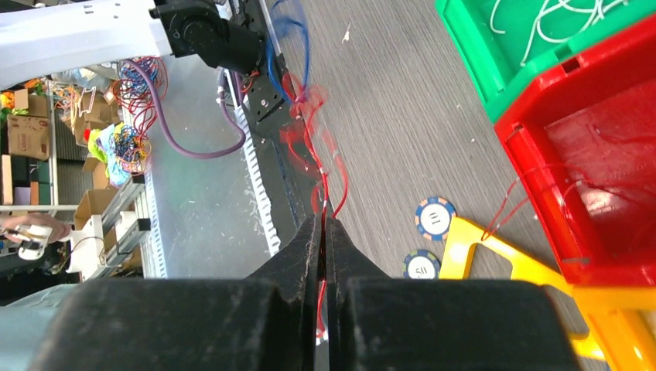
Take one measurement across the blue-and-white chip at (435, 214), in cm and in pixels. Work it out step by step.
Real size ≈ 3.9 cm
Opposite edges: (425, 237), (442, 198)
Size in the image = sqrt((442 - 425)^2 + (237 - 198)^2) = 43 px
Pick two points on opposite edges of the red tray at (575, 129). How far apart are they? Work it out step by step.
Real size ≈ 13.4 cm
Opposite edges: (575, 56), (575, 283)
Size in the image = 283 - 56 = 227 px
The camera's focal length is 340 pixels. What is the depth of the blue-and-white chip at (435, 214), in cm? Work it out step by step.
Depth = focal length * real size / size in the image = 340 * 3.9 / 43 = 30.8 cm
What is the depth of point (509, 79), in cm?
24.3
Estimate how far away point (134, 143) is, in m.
0.740
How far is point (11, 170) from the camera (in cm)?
289.0
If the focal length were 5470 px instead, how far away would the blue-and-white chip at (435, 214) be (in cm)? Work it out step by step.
Depth = focal length * real size / size in the image = 5470 * 3.9 / 43 = 496.1 cm
